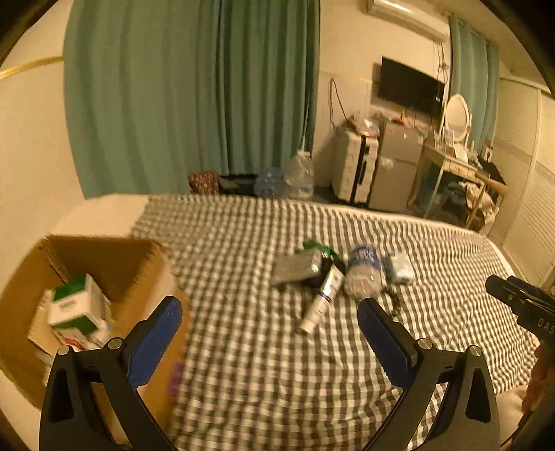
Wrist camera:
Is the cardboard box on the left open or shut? Open
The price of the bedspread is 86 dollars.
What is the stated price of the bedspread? 86 dollars
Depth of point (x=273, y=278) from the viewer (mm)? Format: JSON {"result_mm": 359}
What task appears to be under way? Picking up small items, possibly to put them in a box
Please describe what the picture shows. Black gripper fingers are positioned over a bed with a checked cover, on which several small items lie near an open cardboard box, in a room with green curtains.
